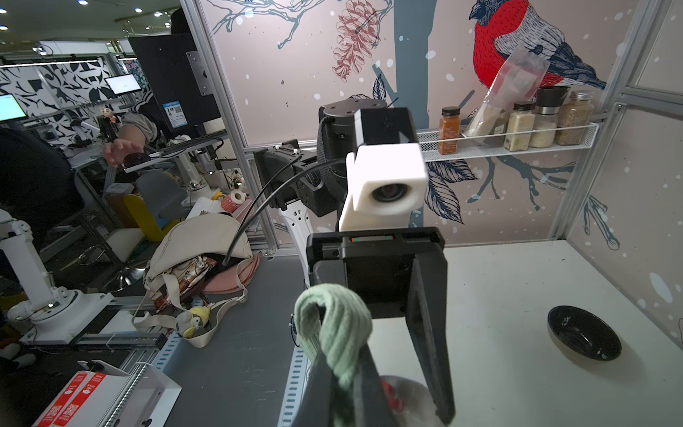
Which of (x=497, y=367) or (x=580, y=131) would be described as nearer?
(x=497, y=367)

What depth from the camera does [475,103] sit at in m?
0.660

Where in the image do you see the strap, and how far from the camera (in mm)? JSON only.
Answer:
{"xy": [333, 333], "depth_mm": 78}

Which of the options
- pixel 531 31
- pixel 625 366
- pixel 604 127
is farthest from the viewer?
pixel 604 127

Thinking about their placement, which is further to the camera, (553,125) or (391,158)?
(553,125)

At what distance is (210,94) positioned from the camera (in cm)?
78.3

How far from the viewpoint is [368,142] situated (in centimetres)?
11.8

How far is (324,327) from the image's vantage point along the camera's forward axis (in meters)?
0.080

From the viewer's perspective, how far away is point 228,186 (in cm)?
126.1

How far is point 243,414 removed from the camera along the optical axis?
509 millimetres

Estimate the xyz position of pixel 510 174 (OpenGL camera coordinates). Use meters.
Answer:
(0.533, 0.107, -0.762)

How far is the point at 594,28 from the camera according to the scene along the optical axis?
0.560m

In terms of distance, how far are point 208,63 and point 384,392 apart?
0.775 m

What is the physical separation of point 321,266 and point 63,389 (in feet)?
2.219

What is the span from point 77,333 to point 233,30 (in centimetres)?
91.1

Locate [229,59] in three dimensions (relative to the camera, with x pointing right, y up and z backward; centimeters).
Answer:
(-30.1, 37.5, -63.5)

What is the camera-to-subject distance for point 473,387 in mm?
498

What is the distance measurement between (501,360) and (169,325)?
2.829 feet
